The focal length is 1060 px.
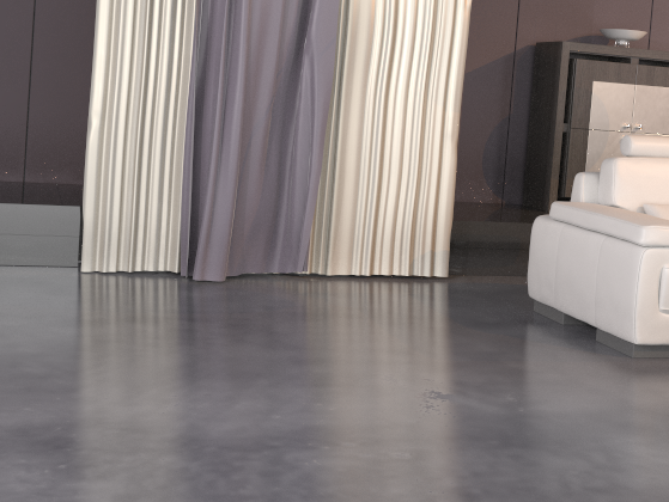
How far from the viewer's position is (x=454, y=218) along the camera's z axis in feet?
19.3

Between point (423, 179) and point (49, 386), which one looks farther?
point (423, 179)

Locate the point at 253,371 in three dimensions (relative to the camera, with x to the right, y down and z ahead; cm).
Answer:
(-27, 40, 360)

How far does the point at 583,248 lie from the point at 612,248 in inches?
8.6

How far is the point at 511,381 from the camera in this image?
370cm

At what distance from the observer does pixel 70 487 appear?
251 cm

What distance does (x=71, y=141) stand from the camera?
241 inches

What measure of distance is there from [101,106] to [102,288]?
0.88 m

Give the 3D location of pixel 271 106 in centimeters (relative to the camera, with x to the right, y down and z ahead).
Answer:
(-31, -70, 511)

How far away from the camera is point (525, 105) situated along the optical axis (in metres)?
6.89

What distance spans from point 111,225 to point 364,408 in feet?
7.38

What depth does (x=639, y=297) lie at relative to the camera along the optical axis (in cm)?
410

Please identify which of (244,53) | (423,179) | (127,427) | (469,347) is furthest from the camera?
(423,179)

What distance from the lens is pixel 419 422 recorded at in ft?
10.4

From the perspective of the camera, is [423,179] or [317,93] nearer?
[317,93]

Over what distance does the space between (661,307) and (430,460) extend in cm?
167

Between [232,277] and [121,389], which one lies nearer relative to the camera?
[121,389]

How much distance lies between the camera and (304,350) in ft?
12.9

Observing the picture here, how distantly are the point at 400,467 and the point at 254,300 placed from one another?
2.07 m

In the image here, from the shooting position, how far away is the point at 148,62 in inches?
198

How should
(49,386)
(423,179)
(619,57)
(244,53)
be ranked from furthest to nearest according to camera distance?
1. (619,57)
2. (423,179)
3. (244,53)
4. (49,386)

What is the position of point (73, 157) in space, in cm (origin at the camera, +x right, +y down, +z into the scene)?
(-150, -54, 614)

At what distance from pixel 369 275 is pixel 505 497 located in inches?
115
